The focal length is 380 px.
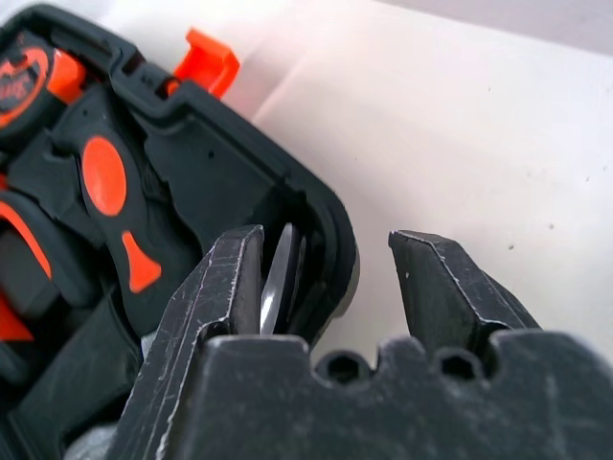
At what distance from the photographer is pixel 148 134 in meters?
0.15

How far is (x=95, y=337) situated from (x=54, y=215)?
5.7 centimetres

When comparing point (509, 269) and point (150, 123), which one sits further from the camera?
point (150, 123)

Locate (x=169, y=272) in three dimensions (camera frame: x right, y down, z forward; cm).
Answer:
(-4.6, 1.6, 13.0)

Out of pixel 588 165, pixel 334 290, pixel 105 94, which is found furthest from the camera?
pixel 105 94

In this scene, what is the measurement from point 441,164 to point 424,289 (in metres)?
0.08

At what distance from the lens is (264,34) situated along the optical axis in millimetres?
198

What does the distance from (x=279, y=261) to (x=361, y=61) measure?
0.367 ft

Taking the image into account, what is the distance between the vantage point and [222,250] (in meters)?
0.08

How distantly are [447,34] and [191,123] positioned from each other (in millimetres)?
116

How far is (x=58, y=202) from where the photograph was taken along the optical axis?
0.16 m

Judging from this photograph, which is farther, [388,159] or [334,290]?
[388,159]

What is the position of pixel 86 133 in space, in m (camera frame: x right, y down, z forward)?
(-0.093, -0.040, 0.163)

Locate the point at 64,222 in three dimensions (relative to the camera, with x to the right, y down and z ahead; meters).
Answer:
(-0.097, -0.002, 0.153)

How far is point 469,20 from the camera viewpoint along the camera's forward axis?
0.17 metres

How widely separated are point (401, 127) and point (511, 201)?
0.05 m

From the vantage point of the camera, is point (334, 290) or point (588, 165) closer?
point (334, 290)

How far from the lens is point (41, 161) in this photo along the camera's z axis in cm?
17.3

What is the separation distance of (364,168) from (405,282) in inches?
2.49

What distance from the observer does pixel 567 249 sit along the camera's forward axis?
0.406 feet

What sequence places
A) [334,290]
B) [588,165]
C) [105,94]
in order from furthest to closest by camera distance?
[105,94], [588,165], [334,290]

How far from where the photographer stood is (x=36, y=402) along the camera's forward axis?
133 millimetres

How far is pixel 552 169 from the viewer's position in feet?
0.44
